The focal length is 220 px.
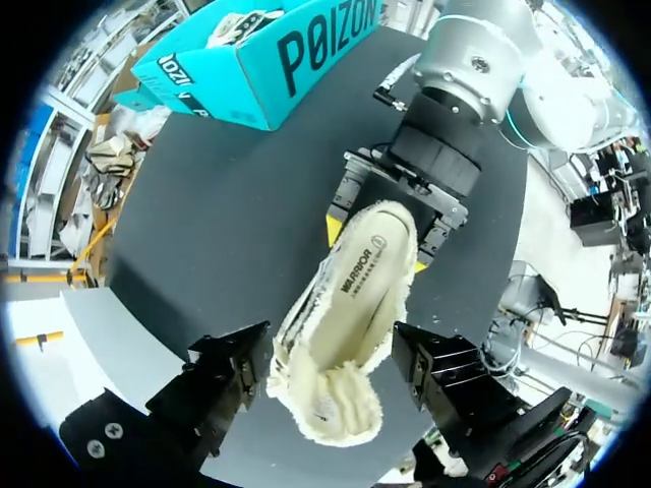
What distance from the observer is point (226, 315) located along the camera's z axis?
251 millimetres

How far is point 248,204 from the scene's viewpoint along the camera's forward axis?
0.851 feet

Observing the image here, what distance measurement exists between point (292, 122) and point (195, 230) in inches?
8.08

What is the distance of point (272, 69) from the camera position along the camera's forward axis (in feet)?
0.56

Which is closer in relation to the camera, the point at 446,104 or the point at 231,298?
the point at 446,104

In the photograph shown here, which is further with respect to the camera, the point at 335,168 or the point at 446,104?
the point at 335,168

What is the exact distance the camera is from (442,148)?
117mm

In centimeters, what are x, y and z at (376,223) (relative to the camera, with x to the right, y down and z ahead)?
(4.9, -2.9, 22.7)

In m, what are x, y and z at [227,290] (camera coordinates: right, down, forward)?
(-0.136, 0.052, 0.253)

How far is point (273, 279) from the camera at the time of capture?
0.25 meters

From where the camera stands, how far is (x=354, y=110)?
0.870 feet

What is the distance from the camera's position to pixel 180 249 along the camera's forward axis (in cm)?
25.7

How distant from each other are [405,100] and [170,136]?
1.353ft

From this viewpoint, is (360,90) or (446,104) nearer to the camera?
(446,104)

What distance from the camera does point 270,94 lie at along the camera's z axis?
20.1 cm

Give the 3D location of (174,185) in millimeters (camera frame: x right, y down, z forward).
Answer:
(-249, -102, 262)

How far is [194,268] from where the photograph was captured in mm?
255

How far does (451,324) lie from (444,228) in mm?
142

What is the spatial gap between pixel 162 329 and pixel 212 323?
4.40 inches

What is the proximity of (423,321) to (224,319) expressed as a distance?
0.26 meters

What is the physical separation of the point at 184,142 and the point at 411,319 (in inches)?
17.37
